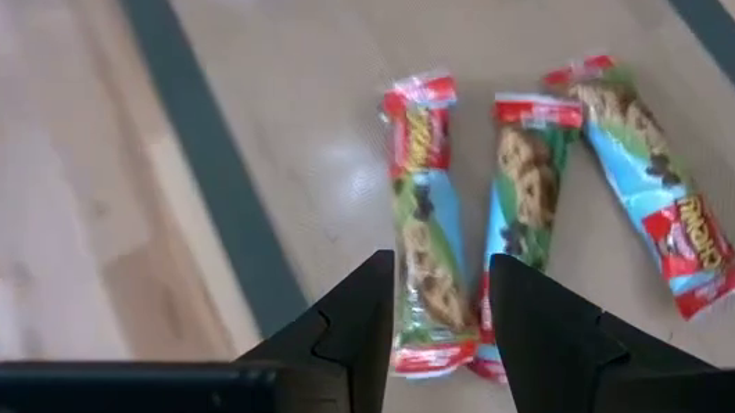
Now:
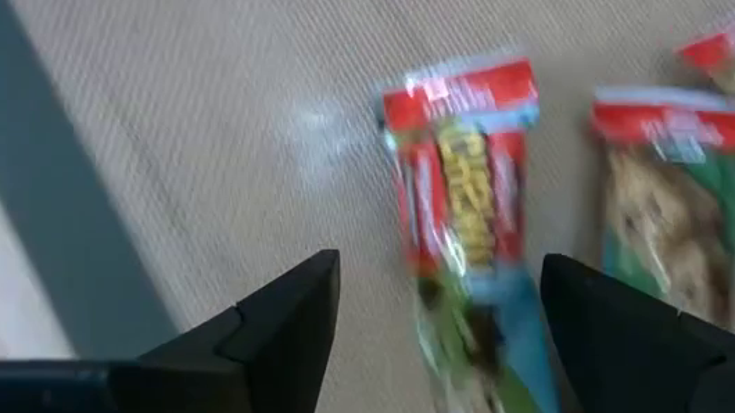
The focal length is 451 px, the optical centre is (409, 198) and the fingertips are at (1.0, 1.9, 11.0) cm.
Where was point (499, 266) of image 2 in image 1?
[431, 169]
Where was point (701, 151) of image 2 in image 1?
[544, 124]
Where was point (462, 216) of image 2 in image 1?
[415, 147]
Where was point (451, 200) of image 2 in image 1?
[411, 140]
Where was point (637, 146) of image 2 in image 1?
[514, 122]
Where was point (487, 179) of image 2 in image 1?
[428, 130]
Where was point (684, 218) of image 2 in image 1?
[531, 155]
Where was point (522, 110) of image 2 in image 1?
[447, 100]
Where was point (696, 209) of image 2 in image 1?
[538, 152]
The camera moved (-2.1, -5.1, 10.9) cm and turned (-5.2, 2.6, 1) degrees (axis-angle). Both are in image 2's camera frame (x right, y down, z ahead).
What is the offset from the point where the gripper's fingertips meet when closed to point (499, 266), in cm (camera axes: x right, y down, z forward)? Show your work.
Match in image 1: (431, 169)
Lens distortion: small
Corrected for the turn = (431, 169) rotated by (5.2, -2.6, -1) degrees = (410, 127)
Parallax in y = 127 - 266 = -139 px
Pixels from centre = 127 - 198 = -71 px
Depth = (focal length × move down - pixels from centre × move ahead) / parallax = (451 × (-5.1) - (-71) × 10.9) / (-139) = (-2300.1 - (-773.9)) / (-139) = -1526.2 / (-139) = 11.0 cm
Right of the camera = (x - centre x) × depth / focal length = (499 - 409) × 11.0 / 451 = 2.2 cm
Down from the camera = (y - centre y) × depth / focal length = (266 - 198) × 11.0 / 451 = 1.7 cm
From the fingertips = (right, down, depth) - fingertips = (2.2, 1.7, 11.0) - (1.0, 1.9, 11.0) = (1.2, -0.2, 0.0) cm
If I closed now, would that point be between the fingertips? yes
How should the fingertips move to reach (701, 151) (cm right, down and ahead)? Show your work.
Match in image 1: (544, 124)
Lens distortion: small
Corrected for the turn = (544, 124) rotated by (5.2, -2.6, -1) degrees = (523, 80)
Parallax in x = 523 - 701 = -178 px
Pixels from centre = 523 - 409 = 114 px
Depth = (focal length × move right - pixels from centre × move ahead) / parallax = (451 × (-2.1) - 114 × 10.9) / (-178) = (-947.1 - 1242.6) / (-178) = -2189.7 / (-178) = 12.3 cm
Right of the camera = (x - centre x) × depth / focal length = (701 - 409) × 12.3 / 451 = 8.0 cm
Down from the camera = (y - centre y) × depth / focal length = (151 - 198) × 12.3 / 451 = -1.3 cm
From the fingertips = (right, down, depth) - fingertips = (8.0, -1.3, 12.3) - (1.0, 1.9, 11.0) = (7.0, -3.2, 1.3) cm
If I closed now, would that point be between the fingertips? no
